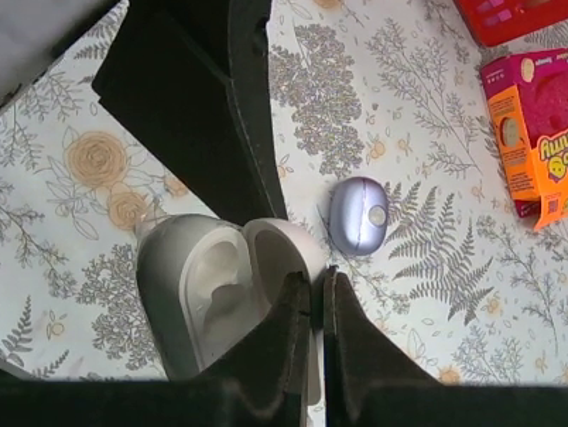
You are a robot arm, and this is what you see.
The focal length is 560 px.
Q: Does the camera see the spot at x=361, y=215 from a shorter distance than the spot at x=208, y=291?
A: No
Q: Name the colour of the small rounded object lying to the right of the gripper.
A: Pale purple
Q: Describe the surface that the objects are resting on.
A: A white surface with a floral and fern print
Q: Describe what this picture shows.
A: A dark gripper is at an open white rounded case above a botanical-print surface, with a small pale purple object, a pink and orange box and part of a red item nearby.
